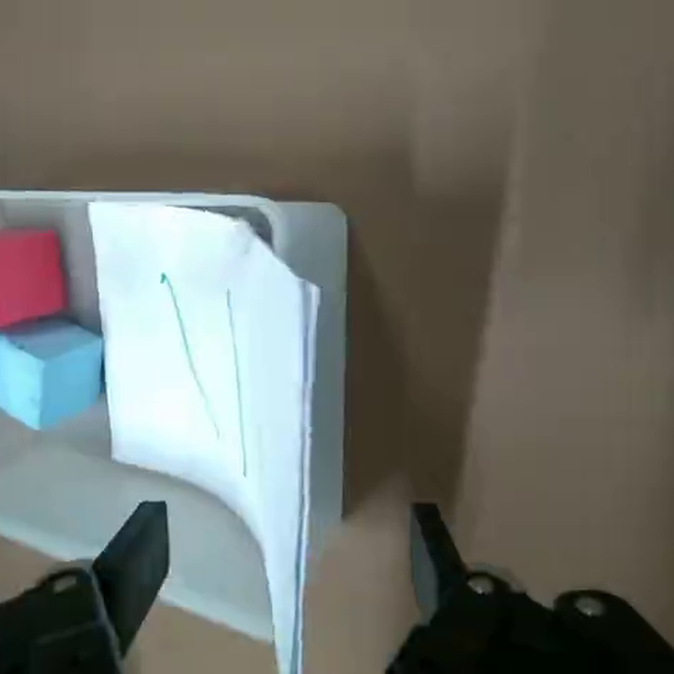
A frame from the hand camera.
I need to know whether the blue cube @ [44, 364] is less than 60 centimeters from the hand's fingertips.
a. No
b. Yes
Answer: b
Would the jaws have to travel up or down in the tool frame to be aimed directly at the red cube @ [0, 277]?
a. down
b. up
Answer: b
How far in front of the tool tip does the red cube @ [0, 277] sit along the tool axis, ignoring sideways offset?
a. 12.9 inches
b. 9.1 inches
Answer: b
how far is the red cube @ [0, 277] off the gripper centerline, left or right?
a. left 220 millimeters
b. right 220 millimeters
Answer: a
